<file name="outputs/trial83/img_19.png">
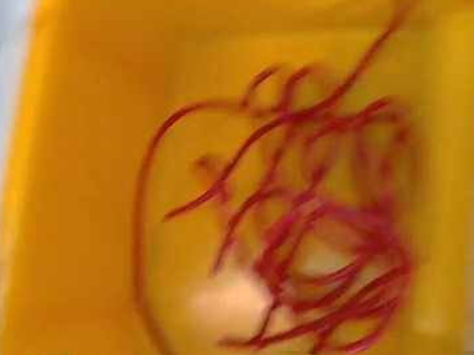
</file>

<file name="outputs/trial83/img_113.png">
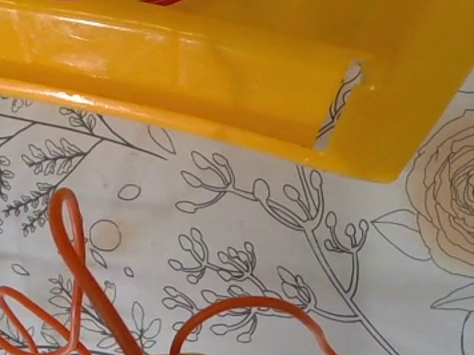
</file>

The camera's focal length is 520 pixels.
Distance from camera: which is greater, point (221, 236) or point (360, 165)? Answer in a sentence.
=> It would be point (221, 236).
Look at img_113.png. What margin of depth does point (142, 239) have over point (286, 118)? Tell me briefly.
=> By about 1.6 inches.
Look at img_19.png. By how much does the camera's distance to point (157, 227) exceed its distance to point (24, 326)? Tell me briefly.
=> 2.5 inches.
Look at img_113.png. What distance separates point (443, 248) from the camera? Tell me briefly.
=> 5.2 inches.
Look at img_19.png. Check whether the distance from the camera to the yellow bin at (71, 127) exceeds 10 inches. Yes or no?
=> no
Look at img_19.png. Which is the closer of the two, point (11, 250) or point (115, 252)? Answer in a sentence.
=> That would be point (11, 250).
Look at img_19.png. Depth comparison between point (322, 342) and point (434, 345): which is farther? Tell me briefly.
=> Farther: point (322, 342)
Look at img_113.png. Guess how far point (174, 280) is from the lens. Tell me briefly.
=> Somewhere near 5.4 inches.
